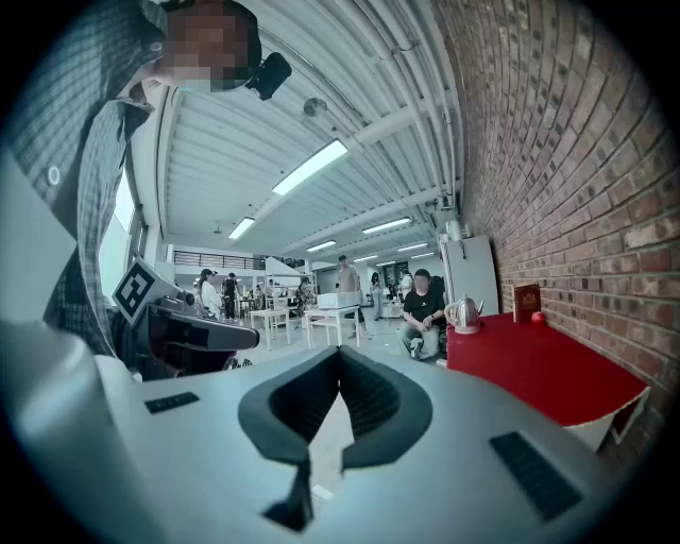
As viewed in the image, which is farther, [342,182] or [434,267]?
[434,267]

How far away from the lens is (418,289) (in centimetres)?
194.3

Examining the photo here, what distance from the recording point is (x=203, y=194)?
2185 millimetres

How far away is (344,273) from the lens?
309.4 cm

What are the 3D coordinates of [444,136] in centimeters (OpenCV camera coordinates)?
(110.6, -139.8, 121.0)

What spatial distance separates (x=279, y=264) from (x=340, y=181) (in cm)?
286.8

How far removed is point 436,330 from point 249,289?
176.50 inches

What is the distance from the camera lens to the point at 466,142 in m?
1.157

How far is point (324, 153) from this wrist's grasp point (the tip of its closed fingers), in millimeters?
1912

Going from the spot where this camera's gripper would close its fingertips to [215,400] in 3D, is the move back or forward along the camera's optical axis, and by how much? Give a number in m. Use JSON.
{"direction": "back", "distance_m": 0.064}

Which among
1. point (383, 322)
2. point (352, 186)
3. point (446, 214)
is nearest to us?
point (352, 186)

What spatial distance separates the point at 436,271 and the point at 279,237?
15.909ft

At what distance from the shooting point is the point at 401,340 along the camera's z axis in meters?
1.747

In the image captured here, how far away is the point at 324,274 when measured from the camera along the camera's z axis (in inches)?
191.41

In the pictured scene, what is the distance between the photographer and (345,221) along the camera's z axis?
399.6cm

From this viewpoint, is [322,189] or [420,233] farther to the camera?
[420,233]

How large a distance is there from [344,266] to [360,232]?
1805 mm

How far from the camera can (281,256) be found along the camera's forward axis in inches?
182.74

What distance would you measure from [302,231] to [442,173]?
11.658 feet

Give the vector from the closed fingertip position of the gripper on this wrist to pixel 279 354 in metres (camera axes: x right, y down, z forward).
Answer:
(-1.064, 1.483, 2.529)

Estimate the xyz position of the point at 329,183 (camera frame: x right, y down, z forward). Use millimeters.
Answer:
(-155, -1497, 2576)

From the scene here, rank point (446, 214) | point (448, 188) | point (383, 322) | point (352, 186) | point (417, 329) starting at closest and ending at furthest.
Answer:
point (417, 329) < point (448, 188) < point (352, 186) < point (446, 214) < point (383, 322)

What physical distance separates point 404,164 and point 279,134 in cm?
186.1

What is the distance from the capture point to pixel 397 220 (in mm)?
3454

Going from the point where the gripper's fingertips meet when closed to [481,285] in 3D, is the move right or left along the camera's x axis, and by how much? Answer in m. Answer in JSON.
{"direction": "right", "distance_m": 1.531}

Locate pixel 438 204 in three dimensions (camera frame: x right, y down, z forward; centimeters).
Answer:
(217.2, -143.3, 305.2)

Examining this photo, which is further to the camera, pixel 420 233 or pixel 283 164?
pixel 420 233
